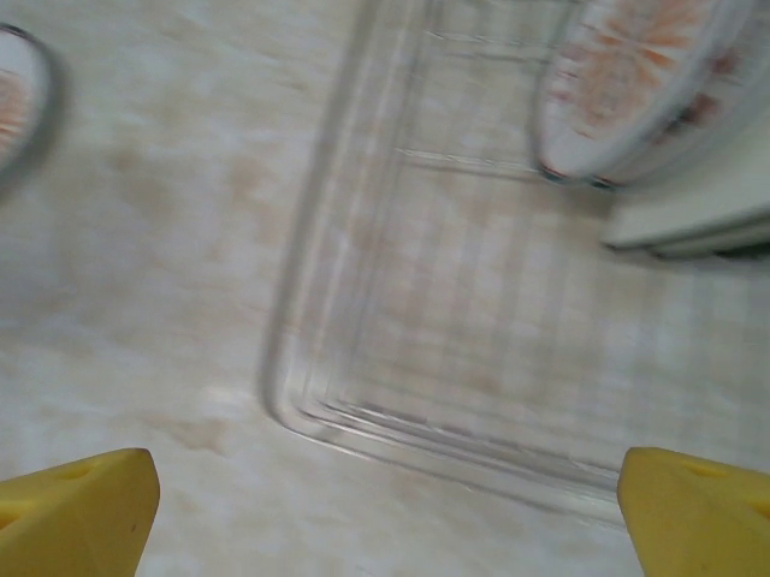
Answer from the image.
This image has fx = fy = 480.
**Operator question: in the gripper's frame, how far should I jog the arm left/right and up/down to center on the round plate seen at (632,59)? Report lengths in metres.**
Right: 0.148 m; up: 0.077 m.

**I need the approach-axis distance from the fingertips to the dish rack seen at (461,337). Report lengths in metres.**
0.227 m.

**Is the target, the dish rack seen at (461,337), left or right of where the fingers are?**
Right.

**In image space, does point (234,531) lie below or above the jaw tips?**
Below.

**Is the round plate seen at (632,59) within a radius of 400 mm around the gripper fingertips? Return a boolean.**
True

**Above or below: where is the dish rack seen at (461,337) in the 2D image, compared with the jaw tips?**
Above.

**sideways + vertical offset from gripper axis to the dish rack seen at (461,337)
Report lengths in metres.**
Right: 0.056 m; down: 0.106 m.

